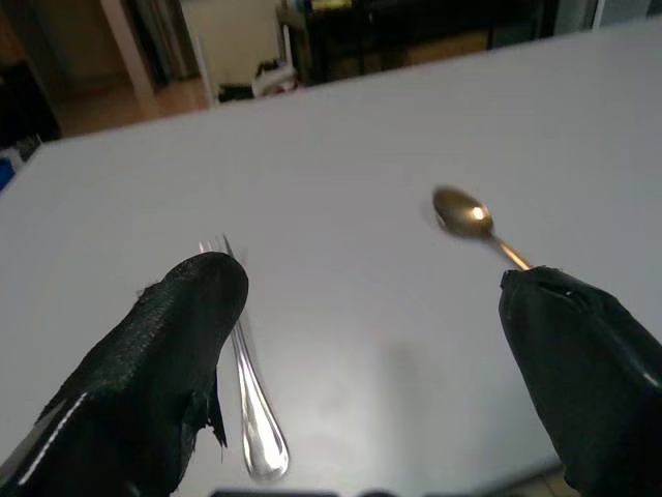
Input: how far away is the spot at 275,343 from the camera in this shot
Output: 0.249 m
Input: Give a pixel on the silver fork, and its distance along the optical axis in metres.
Output: 243,373, 0.232 m
